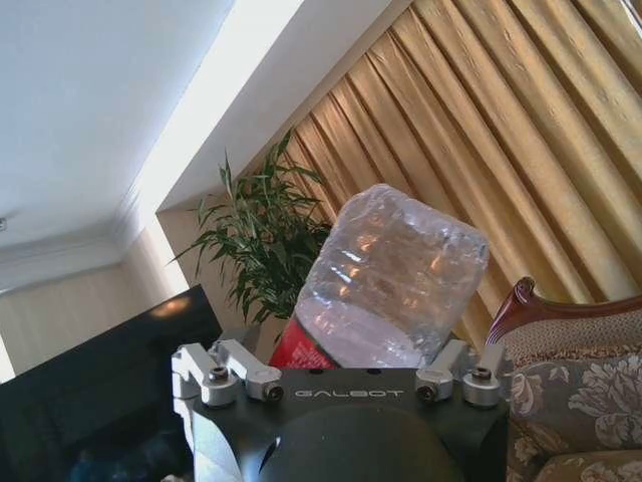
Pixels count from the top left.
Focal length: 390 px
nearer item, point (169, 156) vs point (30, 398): point (30, 398)
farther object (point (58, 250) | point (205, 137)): point (58, 250)
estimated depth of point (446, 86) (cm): 204
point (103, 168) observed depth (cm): 239
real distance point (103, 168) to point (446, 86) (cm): 204
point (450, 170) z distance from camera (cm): 212
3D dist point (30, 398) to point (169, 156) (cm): 145
